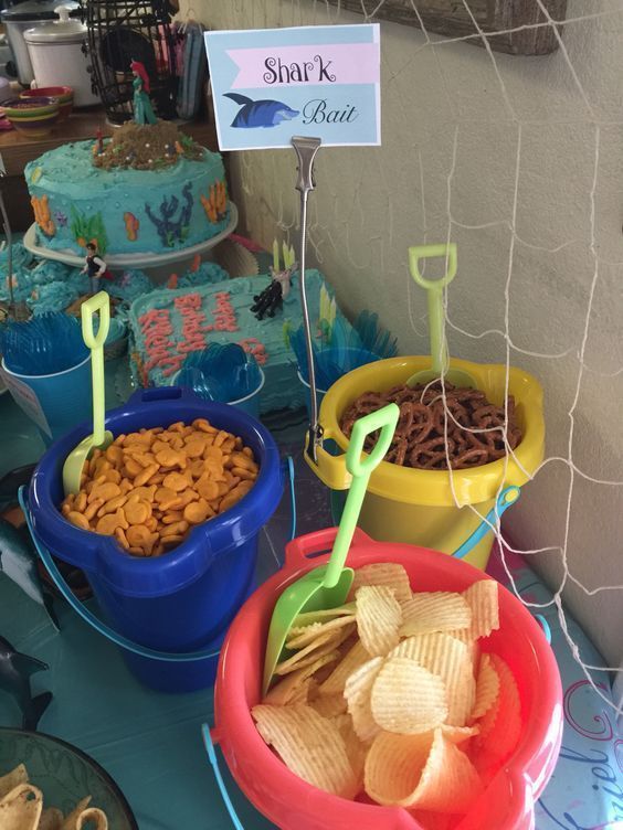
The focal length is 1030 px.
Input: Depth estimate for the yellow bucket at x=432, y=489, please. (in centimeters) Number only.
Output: 74.3
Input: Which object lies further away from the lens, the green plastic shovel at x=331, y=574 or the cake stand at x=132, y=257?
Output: cake stand
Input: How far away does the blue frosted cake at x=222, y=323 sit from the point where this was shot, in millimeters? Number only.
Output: 1127
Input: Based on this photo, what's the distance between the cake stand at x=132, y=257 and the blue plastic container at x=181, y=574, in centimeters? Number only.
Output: 72.8
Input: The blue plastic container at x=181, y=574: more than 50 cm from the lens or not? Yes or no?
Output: yes
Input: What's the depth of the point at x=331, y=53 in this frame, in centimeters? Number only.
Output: 68.4
